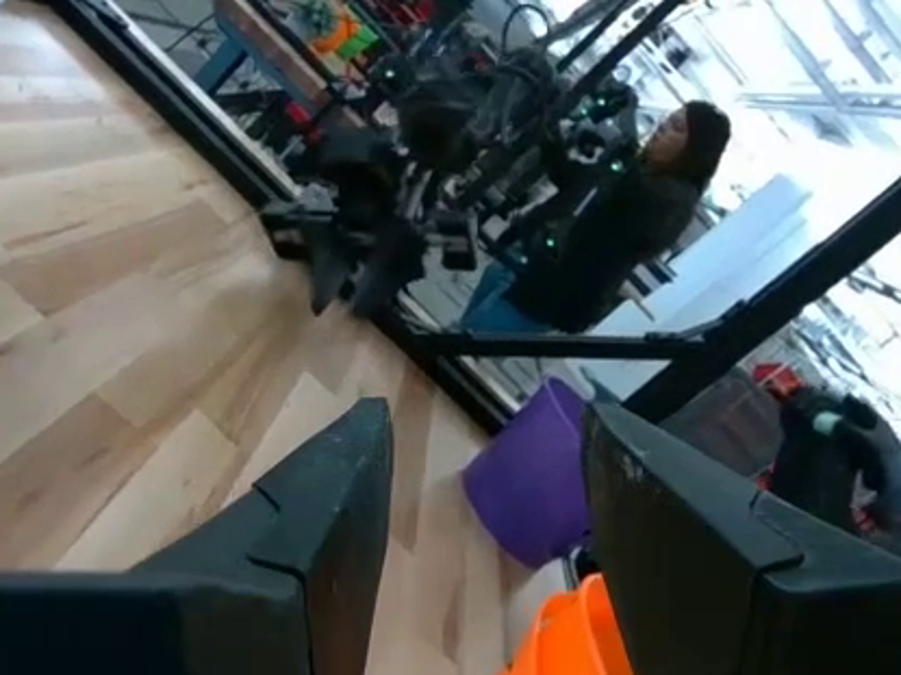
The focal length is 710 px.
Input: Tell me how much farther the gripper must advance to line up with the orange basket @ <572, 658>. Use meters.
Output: 0.138 m
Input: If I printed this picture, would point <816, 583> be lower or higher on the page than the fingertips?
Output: Lower
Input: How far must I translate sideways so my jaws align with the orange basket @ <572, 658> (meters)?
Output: Right by 0.051 m
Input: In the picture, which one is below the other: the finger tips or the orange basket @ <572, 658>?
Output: The orange basket @ <572, 658>
